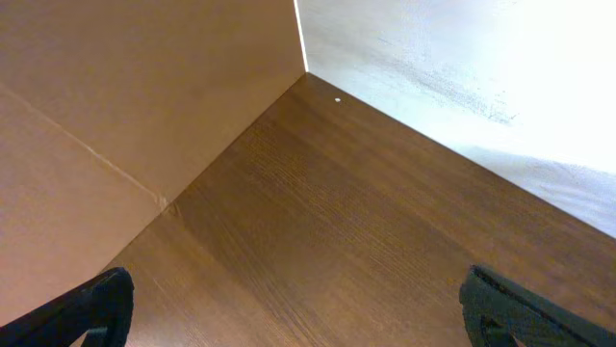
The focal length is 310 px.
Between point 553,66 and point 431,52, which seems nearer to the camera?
point 553,66

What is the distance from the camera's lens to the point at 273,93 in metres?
0.681

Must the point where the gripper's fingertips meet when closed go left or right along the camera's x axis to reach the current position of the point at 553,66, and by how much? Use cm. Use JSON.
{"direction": "right", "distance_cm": 28.3}

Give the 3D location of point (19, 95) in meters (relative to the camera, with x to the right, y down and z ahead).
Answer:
(-0.314, -0.086, 0.334)

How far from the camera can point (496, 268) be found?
48.1 cm

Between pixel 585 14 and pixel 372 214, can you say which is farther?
pixel 372 214

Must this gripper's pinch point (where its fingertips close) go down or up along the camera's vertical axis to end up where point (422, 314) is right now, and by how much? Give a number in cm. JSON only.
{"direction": "down", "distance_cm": 17.5}

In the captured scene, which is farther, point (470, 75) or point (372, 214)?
point (372, 214)

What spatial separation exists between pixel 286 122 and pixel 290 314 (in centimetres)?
37.5

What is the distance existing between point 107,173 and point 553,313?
0.537 meters

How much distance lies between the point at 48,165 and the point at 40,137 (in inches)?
1.61

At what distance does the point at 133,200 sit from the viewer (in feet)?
1.752

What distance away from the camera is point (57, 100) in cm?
36.3

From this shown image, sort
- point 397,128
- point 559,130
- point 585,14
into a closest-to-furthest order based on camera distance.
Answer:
point 585,14 < point 559,130 < point 397,128

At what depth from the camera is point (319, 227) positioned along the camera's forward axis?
55.0cm

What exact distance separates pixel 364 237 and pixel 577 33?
0.377 metres

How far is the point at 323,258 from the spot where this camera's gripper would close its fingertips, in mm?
441

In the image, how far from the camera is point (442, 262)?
0.496 meters

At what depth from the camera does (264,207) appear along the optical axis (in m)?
0.581

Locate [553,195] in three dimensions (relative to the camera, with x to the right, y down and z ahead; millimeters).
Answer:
(392, 32, 498)

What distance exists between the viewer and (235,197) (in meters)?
0.598

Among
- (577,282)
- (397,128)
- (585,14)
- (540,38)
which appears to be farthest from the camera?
(397,128)

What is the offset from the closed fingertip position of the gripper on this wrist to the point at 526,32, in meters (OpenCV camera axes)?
(0.246, -0.196, 0.255)

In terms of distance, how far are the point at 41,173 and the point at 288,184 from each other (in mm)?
362

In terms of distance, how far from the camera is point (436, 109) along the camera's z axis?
0.538m

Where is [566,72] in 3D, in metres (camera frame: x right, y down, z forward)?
(0.293, -0.117, 0.354)

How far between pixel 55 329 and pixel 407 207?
0.532 metres
